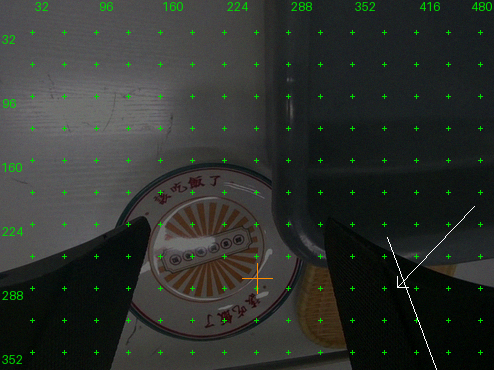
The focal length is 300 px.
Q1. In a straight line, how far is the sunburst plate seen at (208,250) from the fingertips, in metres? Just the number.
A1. 0.186

